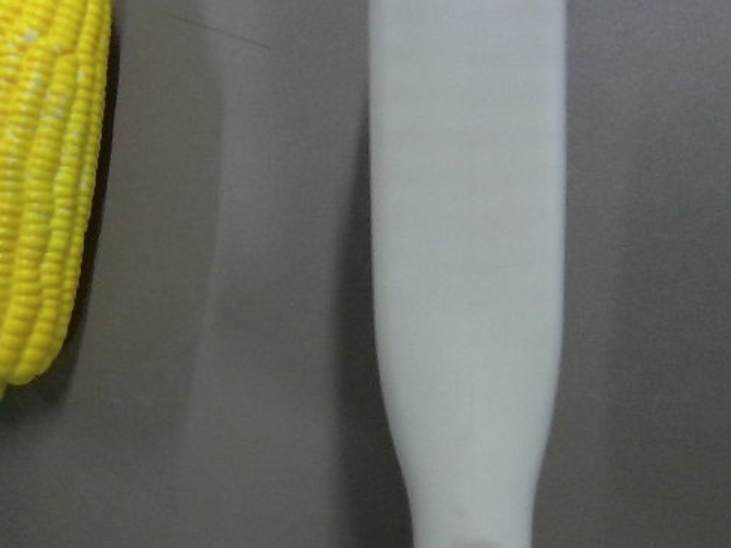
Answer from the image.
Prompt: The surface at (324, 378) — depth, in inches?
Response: 10.0

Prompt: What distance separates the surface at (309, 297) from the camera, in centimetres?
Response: 25.5

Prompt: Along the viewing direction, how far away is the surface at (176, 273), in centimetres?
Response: 26.7

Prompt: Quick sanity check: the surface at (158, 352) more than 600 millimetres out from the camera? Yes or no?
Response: No.

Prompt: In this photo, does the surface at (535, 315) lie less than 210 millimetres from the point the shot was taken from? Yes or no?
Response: Yes.

